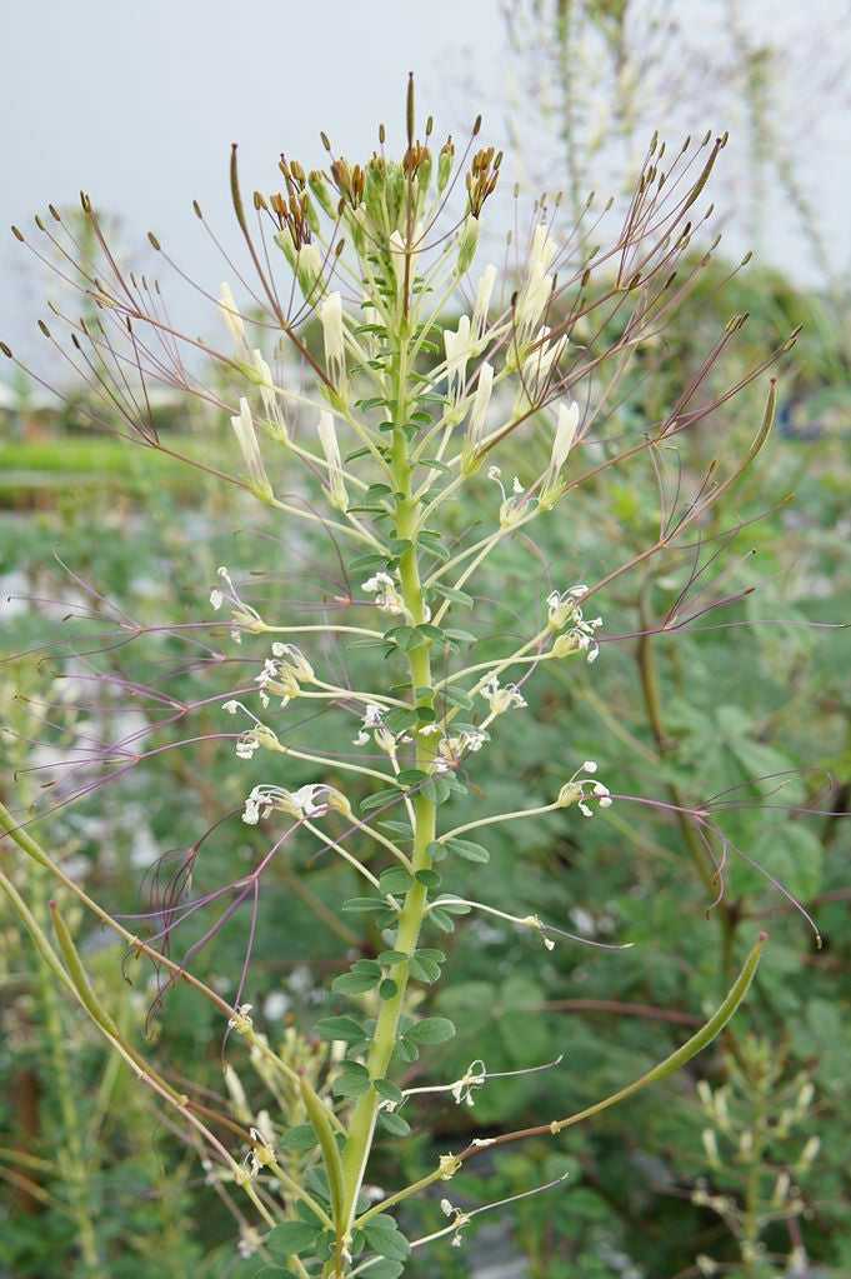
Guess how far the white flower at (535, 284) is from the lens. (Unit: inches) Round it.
15
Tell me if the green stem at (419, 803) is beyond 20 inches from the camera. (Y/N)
N
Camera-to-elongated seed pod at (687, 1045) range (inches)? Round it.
14
